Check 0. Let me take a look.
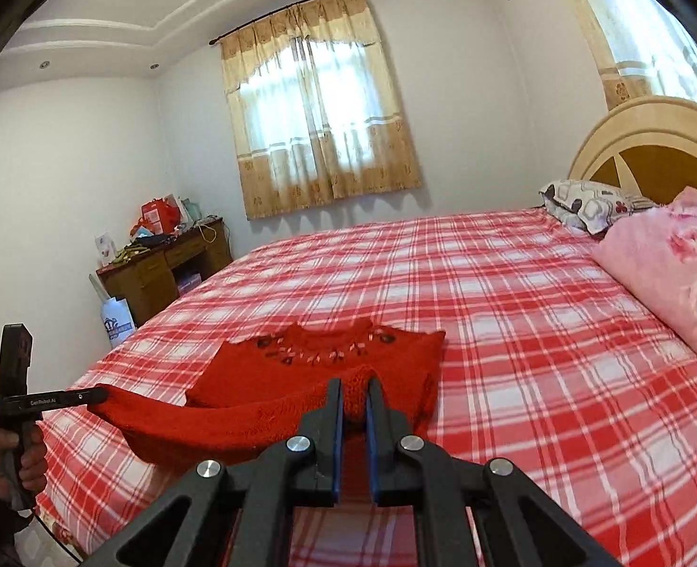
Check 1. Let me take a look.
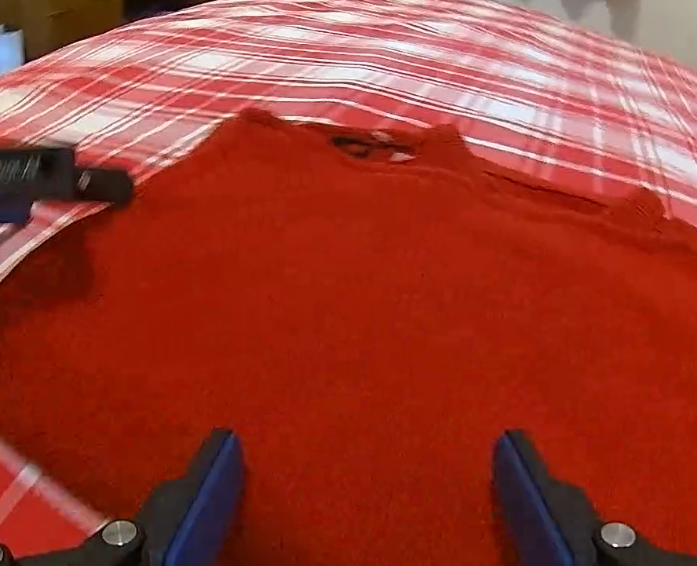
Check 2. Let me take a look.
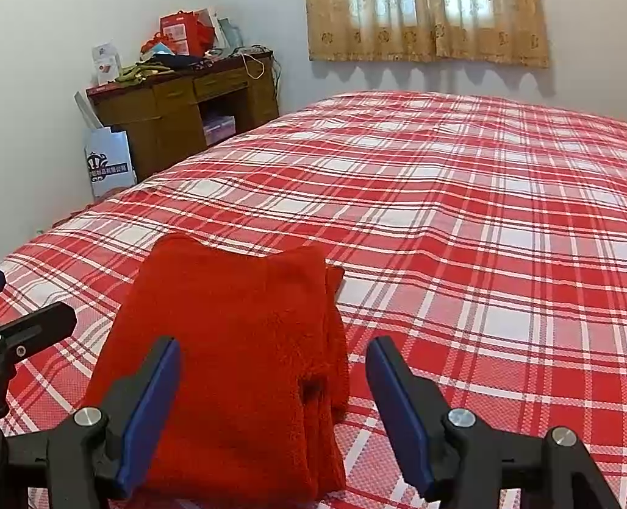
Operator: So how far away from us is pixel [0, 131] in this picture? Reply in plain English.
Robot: Around 1.332 meters.
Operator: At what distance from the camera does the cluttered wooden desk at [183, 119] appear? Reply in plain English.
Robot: Close to 1.772 meters.
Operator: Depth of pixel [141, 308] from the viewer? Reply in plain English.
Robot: Depth: 0.268 meters.
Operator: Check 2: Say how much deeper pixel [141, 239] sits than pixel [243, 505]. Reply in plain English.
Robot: By about 0.278 meters.
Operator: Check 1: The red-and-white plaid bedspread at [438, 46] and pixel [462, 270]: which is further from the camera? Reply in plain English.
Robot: The red-and-white plaid bedspread at [438, 46] is more distant.
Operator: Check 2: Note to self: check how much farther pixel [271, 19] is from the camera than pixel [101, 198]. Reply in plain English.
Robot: Close to 0.302 meters.
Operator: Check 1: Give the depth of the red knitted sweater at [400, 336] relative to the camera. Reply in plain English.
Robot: Approximately 0.163 meters.
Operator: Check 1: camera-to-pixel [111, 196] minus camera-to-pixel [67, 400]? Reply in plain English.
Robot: Roughly 0.044 meters farther from the camera.
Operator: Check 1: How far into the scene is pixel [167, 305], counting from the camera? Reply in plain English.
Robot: About 0.168 meters.
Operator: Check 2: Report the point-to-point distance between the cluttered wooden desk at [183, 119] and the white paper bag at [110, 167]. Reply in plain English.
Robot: About 0.523 meters.
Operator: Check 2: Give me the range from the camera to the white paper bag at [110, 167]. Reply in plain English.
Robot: 1.837 meters.
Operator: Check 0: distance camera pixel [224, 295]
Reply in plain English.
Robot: Looks like 0.872 meters.
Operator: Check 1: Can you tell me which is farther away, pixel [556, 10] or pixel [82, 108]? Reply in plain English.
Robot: Looks like pixel [556, 10].
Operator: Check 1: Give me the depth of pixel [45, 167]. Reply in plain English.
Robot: Its depth is about 0.132 meters.
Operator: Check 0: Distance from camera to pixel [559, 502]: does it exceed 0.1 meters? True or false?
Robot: true
